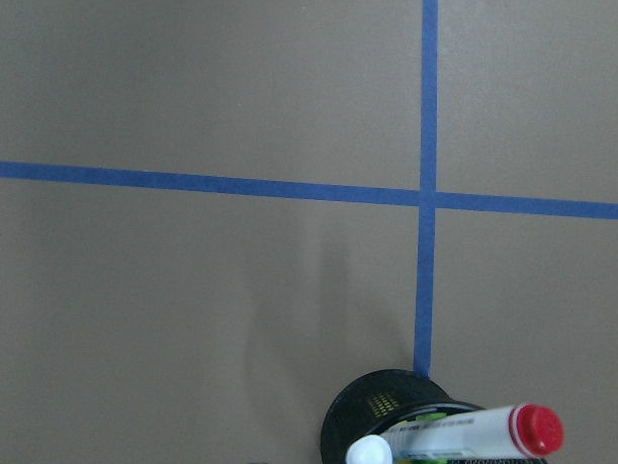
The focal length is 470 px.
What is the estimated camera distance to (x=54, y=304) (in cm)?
27.1

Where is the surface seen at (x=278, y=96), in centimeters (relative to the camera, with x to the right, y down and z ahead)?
(-1.9, -8.4, 29.1)

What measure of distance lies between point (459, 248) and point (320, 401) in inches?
4.83

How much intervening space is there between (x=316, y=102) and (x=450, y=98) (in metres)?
0.09

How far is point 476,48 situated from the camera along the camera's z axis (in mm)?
299

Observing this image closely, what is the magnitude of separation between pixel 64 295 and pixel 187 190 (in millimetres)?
94

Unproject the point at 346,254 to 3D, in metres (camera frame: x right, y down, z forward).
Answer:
(0.022, 0.013, 0.279)

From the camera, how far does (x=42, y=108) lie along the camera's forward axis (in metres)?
0.29

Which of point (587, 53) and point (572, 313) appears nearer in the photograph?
point (572, 313)

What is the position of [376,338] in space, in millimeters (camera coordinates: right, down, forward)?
(40, 62, 274)

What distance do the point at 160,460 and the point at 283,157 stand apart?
18.9 cm

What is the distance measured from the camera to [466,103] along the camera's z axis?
0.963ft

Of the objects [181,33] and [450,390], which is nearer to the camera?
[450,390]

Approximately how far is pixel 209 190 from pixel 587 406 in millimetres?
257

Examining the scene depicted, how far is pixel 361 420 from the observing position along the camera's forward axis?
22.7 centimetres

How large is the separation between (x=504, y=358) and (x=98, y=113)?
285mm

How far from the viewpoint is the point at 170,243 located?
0.911 ft

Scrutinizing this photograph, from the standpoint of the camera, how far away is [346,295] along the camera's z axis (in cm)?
27.6

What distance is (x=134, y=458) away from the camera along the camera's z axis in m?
0.26

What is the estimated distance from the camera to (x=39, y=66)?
0.29 meters
